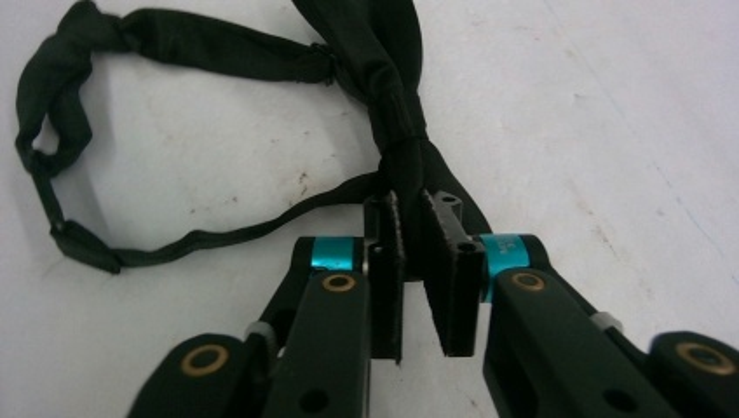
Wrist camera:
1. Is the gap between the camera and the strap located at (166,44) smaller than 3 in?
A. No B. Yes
A
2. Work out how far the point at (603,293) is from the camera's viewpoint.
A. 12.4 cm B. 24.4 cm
A
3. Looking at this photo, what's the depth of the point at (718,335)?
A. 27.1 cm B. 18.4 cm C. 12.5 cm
C
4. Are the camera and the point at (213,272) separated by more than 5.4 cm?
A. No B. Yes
B
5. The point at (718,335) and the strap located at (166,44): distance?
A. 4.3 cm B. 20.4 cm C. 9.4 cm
B
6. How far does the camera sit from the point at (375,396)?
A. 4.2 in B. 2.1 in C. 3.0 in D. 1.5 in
A
